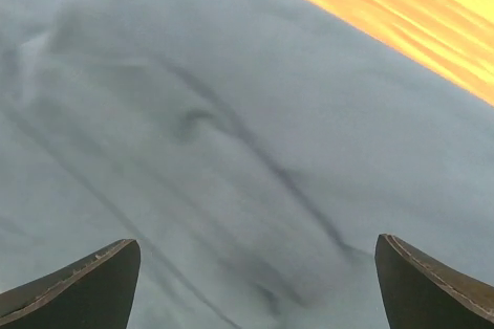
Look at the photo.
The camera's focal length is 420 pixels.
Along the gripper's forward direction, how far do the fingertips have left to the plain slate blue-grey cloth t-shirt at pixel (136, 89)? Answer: 0.121m
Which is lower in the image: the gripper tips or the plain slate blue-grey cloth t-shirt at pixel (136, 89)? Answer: The gripper tips
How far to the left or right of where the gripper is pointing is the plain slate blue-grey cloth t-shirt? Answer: Left 0.073m
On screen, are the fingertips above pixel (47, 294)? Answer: Yes
